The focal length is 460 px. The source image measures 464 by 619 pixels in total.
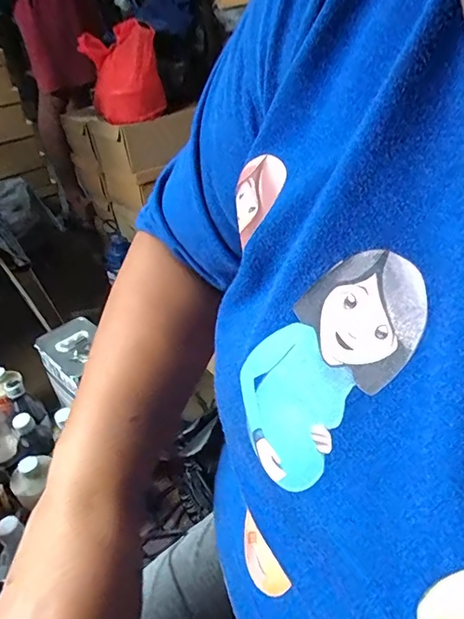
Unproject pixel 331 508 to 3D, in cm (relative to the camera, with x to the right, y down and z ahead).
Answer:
(3.3, 6.7, 15.4)

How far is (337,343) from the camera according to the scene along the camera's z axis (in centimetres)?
16.2

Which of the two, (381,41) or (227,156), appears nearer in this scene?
(381,41)

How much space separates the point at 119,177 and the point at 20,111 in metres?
0.929

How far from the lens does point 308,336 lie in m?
0.167

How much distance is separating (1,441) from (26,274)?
403 mm

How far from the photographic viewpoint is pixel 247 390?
183mm

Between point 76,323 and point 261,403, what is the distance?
0.806m

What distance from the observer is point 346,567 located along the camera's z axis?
14.7 centimetres

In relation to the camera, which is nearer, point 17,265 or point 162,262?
point 162,262

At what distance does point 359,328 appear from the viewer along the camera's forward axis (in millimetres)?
159

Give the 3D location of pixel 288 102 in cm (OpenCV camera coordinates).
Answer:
(2.4, -8.7, 19.2)

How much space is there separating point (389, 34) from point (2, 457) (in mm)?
967

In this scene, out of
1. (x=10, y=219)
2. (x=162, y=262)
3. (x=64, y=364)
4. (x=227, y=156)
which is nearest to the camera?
(x=227, y=156)

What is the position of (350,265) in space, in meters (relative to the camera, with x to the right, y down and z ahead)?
(0.042, -0.015, 0.163)

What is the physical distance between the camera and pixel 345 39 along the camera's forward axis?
0.567 ft

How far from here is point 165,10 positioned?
1.024m

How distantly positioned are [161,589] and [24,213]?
57.59 inches

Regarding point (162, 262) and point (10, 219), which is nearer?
point (162, 262)

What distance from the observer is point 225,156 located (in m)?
0.245

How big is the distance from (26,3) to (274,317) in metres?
1.517

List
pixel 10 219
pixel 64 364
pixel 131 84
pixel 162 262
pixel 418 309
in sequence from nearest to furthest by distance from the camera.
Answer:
pixel 418 309, pixel 162 262, pixel 64 364, pixel 131 84, pixel 10 219

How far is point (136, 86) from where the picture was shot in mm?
963
